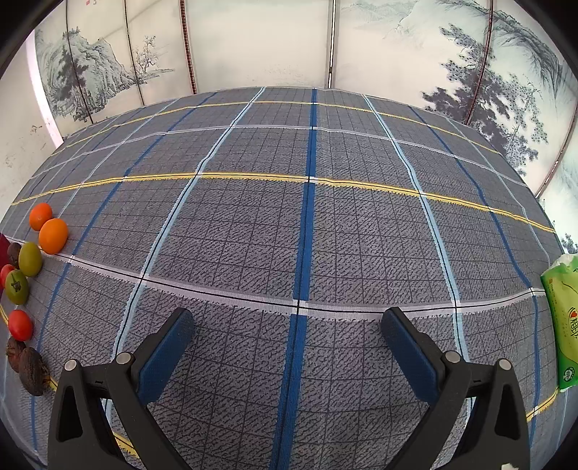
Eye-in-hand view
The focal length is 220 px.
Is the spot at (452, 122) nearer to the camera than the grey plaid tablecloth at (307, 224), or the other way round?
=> grey plaid tablecloth at (307, 224)
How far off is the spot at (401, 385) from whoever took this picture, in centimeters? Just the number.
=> 8.8
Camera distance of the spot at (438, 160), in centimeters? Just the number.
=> 21.9
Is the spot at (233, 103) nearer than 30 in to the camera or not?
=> yes
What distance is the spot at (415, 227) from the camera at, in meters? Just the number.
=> 0.151
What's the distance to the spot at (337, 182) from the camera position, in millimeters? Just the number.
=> 180
